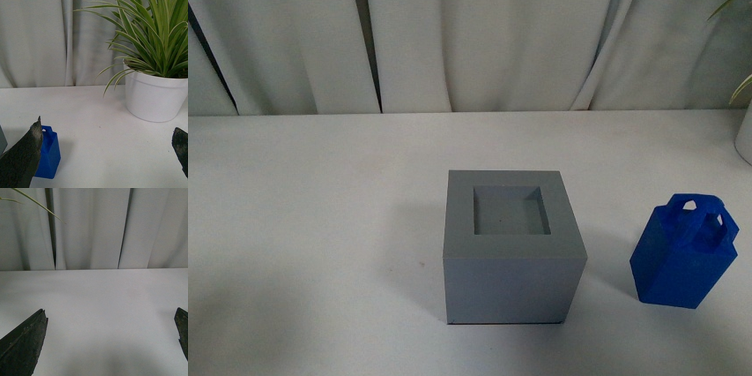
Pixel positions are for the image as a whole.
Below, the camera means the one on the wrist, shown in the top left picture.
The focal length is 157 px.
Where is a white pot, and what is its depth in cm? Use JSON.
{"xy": [158, 96], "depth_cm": 34.5}
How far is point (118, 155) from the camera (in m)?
0.308
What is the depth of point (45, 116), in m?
0.412
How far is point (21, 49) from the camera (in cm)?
46.5
